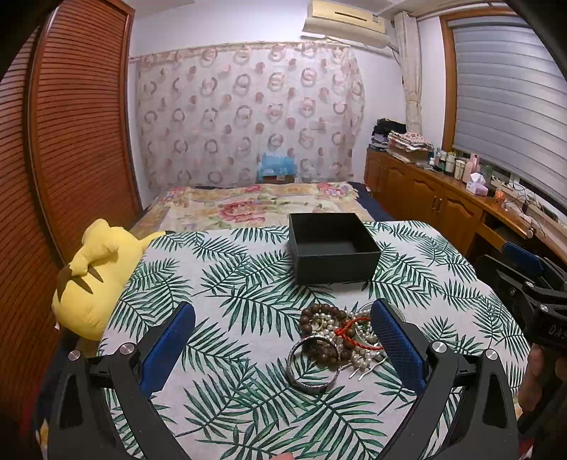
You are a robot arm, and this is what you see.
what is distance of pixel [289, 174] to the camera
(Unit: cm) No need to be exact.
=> approx. 201 cm
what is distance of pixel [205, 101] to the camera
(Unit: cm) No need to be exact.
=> approx. 166 cm
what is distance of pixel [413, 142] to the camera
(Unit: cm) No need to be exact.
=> approx. 145 cm
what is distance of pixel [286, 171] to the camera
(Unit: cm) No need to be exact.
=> approx. 202 cm
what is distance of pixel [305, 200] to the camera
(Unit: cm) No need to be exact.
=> approx. 135 cm
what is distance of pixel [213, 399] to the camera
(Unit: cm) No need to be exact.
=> approx. 18 cm
